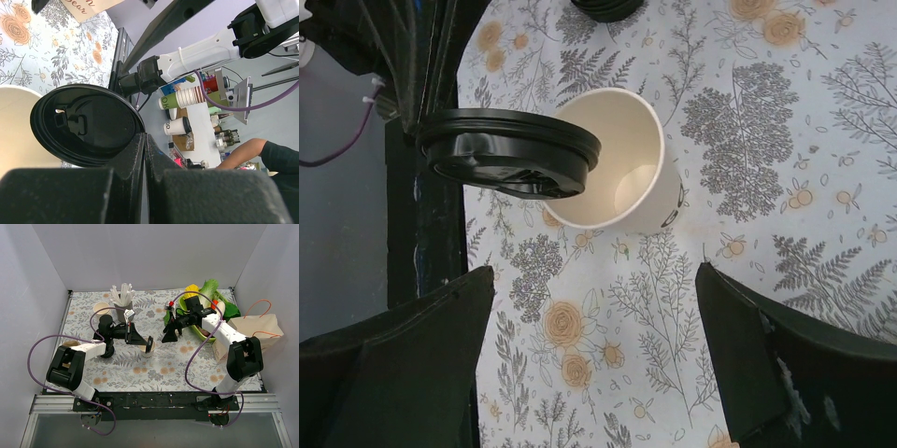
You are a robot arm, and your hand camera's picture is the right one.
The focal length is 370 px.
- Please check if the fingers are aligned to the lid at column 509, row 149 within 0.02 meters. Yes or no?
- no
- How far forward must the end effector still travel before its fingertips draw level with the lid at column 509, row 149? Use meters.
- around 0.040 meters
